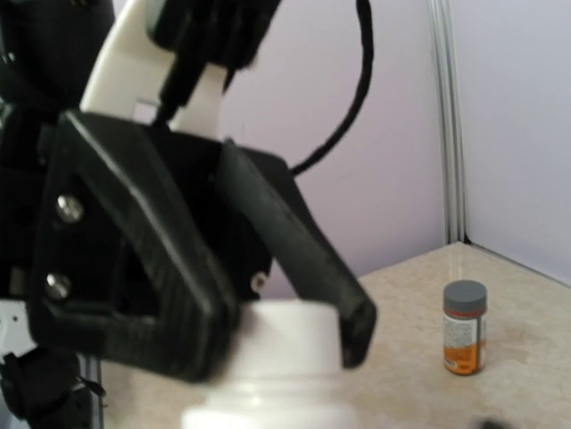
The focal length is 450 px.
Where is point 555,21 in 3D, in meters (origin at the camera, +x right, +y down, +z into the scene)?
(0.411, -0.289, 0.590)

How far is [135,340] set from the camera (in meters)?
0.087

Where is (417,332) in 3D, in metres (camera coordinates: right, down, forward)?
(0.194, 0.168, 0.623)

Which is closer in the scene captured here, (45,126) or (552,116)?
(45,126)

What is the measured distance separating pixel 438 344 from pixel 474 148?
16.91 inches

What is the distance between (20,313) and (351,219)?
0.582 meters

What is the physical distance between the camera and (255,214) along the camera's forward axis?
12.7 centimetres

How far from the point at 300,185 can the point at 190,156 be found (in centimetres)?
65.1

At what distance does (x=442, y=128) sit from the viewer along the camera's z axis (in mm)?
872

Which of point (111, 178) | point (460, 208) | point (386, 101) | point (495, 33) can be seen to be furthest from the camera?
point (460, 208)

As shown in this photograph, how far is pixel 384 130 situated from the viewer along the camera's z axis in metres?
0.829

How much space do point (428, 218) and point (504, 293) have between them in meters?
0.275

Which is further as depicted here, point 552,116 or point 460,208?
point 460,208

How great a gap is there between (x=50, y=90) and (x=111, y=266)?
104mm

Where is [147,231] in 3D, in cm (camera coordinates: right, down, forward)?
(-2.6, 0.3, 8.6)

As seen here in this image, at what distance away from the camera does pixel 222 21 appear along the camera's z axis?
0.130 metres

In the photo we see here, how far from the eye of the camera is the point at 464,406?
18.49 inches

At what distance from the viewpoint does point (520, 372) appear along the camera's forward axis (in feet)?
1.640

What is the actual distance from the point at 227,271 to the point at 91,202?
0.155ft

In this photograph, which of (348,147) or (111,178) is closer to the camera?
(111,178)

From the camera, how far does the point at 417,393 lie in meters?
0.505

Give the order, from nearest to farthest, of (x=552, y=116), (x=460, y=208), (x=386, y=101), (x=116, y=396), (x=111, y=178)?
(x=111, y=178) → (x=116, y=396) → (x=552, y=116) → (x=386, y=101) → (x=460, y=208)

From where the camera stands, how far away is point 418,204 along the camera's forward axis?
898 mm
